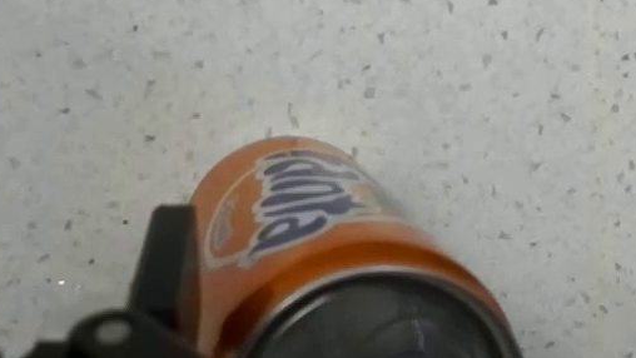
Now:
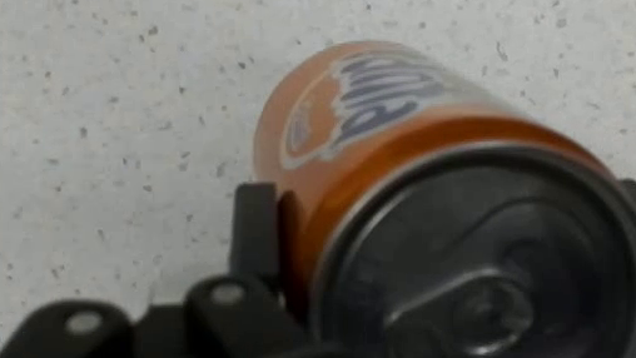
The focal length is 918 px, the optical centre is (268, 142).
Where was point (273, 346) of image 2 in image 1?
on the gripper
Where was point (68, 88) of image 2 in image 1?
out of view
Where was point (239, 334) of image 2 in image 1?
on the gripper
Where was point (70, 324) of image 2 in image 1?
on the gripper
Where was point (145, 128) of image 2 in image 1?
out of view
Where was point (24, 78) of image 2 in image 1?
out of view
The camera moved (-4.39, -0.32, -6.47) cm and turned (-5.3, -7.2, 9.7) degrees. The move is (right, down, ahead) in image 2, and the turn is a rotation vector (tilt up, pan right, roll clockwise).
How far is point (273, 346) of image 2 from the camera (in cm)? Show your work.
Match in image 1: it moves with the camera, so can't triangulate
Depth ≈ 11.0 cm
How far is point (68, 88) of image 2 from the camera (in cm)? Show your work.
Match in image 1: out of view, so can't triangulate
Depth ≈ 30.4 cm
